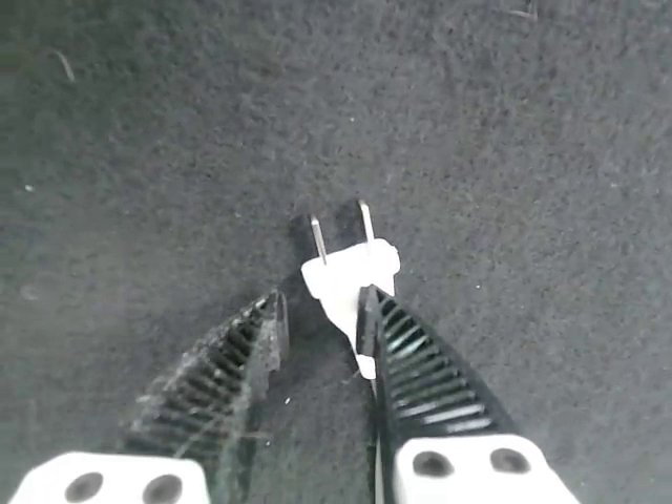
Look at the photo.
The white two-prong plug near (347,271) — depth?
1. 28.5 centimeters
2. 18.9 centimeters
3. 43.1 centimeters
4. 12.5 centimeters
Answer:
4
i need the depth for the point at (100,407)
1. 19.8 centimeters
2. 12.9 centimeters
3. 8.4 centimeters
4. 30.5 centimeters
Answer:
2
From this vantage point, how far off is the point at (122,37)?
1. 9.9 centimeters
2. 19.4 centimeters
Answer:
1
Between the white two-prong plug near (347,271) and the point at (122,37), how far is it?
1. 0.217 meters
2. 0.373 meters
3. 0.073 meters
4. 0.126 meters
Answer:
3
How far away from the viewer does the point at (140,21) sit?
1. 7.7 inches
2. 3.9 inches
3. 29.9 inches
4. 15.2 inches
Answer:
2
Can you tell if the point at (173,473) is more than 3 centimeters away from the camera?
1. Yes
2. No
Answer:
1
